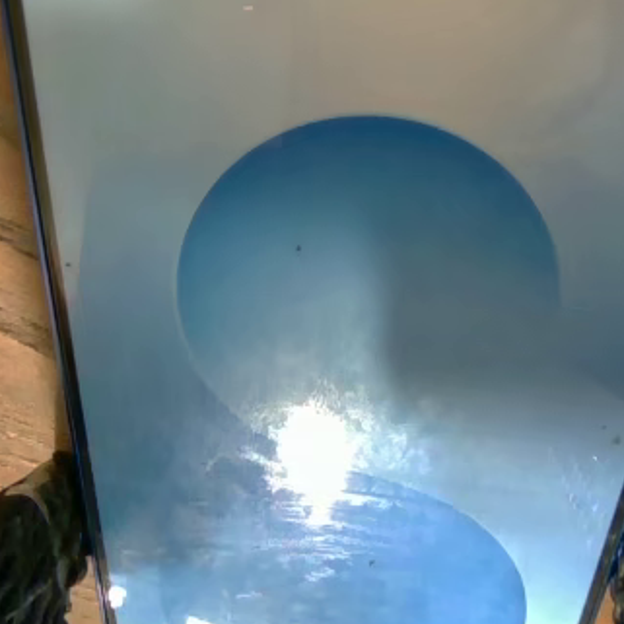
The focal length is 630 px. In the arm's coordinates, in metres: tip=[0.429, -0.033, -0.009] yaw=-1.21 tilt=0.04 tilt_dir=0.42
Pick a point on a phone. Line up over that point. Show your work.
Phone: at (389, 138)
Spot straight below the gripper: (343, 507)
Gap right in the image ≈ 0.005 m
Gap up in the image ≈ 0.056 m
Image right, in the arm's axes = (cos(yaw), sin(yaw)) = (cos(-1.21), sin(-1.21)) = (0.353, -0.936)
Image up, in the arm's axes = (-sin(yaw), cos(yaw)) = (0.936, 0.353)
Move = gap right × image right + gap up × image up = 0.005 × (0.353, -0.936) + 0.056 × (0.936, 0.353) = (0.054, 0.015) m
Goal = tip + move = (0.429, -0.033) + (0.054, 0.015) = (0.483, -0.018) m
Distance to move = √(0.054² + 0.015²) = 0.056 m
Lined up before moving (within 0.02 m)? 0.056 ≥ 0.02, so no
